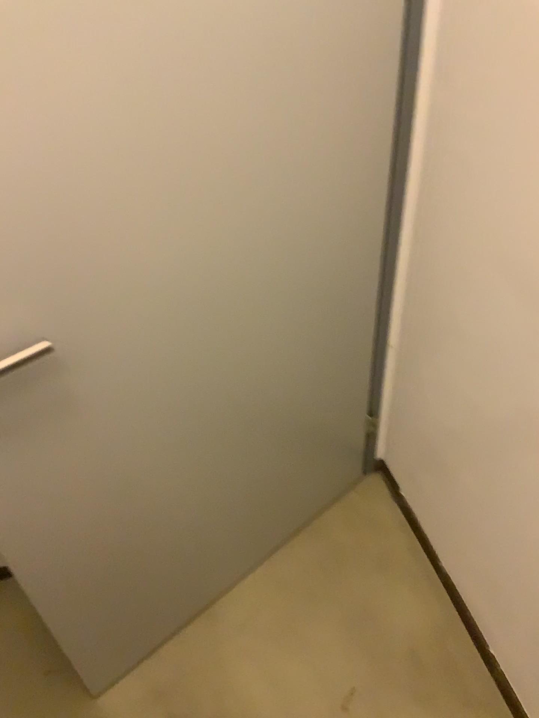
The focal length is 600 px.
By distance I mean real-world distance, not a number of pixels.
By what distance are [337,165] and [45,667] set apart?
1.35m

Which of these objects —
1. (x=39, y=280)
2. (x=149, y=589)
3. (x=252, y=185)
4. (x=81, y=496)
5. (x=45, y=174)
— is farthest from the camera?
(x=149, y=589)

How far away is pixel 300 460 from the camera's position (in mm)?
1521

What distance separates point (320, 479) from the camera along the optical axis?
165 cm

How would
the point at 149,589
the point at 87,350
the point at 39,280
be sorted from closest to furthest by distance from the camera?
the point at 39,280, the point at 87,350, the point at 149,589

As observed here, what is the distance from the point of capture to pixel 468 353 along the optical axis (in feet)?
3.81

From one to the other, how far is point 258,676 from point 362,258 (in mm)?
991

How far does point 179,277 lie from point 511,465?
2.27 feet

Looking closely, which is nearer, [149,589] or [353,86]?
[353,86]

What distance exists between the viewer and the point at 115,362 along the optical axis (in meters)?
0.95

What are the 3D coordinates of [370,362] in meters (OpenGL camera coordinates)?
(0.26, -0.03, -1.52)

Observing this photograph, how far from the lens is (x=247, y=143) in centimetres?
92

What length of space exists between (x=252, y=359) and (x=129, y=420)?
28 centimetres

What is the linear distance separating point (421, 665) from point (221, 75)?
133 centimetres

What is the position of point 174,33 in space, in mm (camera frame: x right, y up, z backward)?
(-117, 395, -747)

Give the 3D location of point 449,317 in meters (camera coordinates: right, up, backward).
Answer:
(0.36, 0.07, -1.20)

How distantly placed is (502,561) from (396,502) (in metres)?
0.52

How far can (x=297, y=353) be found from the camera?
50.6 inches

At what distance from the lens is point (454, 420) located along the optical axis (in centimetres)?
129

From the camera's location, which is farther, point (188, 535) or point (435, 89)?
point (188, 535)

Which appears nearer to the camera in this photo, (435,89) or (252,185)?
(252,185)

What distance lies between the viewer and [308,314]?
124 cm

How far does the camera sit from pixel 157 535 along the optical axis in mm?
1255
